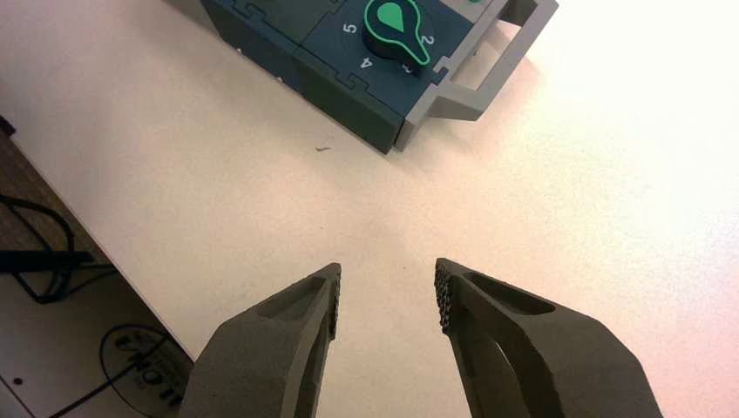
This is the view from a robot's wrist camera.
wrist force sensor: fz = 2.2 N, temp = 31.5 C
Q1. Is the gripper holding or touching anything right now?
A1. No, the fingers are open with nothing between them.

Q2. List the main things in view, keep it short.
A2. Gripper fingers, device with a dial, light tabletop, black cables

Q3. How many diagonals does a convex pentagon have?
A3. A convex pentagon has five diagonals.

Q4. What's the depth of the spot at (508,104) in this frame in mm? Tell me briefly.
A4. Somewhere near 367 mm.

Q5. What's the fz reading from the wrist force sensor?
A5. 2.2 N

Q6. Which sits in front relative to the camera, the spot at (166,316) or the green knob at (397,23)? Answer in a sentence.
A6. That would be the green knob at (397,23).

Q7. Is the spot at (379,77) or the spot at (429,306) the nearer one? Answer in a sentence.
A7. Pretty sure it's the spot at (379,77).

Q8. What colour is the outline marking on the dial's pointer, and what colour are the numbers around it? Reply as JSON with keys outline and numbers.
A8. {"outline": "green", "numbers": "white"}

